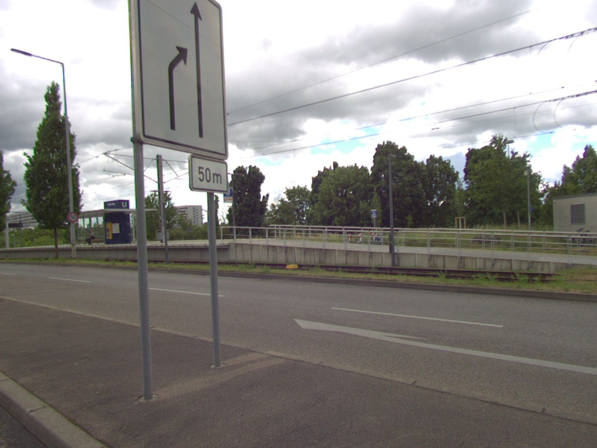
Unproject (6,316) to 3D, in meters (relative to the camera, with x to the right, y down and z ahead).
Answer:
(-5.02, 1.55, 7.04)

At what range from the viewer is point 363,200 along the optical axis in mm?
47170

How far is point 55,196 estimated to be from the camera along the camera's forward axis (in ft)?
80.4

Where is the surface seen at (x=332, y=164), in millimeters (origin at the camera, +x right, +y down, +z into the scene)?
(4174, -7106, 51695)

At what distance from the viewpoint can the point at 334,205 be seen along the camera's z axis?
43.8 metres

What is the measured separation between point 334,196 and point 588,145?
25.3 metres

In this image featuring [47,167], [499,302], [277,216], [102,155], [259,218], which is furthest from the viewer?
[259,218]

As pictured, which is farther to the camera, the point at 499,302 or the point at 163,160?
the point at 163,160

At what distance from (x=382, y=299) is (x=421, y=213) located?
37.9m

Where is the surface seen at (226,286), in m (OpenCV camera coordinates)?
(-2.06, 1.75, 11.93)

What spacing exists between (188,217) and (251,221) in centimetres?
997

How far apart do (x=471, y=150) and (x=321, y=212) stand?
55.2 ft

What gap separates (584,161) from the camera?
4203 cm

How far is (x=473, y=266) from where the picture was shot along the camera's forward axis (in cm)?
1626

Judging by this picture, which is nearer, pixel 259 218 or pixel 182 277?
pixel 182 277

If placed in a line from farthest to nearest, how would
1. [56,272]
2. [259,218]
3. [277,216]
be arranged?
[259,218]
[277,216]
[56,272]

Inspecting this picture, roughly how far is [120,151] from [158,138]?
25.6 m

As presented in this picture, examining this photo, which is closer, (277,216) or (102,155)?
(102,155)

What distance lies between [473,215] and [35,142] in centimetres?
3587

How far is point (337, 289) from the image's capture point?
35.4 ft

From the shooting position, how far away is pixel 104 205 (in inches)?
1388

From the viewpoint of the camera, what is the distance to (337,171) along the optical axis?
4490cm

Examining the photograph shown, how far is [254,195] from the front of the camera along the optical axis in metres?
57.9
